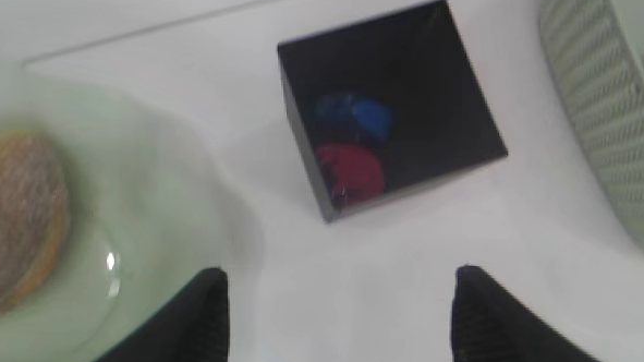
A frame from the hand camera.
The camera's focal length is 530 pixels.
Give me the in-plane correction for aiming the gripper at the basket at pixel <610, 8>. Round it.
right 12 centimeters; up 5 centimeters
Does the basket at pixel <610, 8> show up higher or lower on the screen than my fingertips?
higher
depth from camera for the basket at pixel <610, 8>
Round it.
24 centimeters
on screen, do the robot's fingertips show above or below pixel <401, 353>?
above
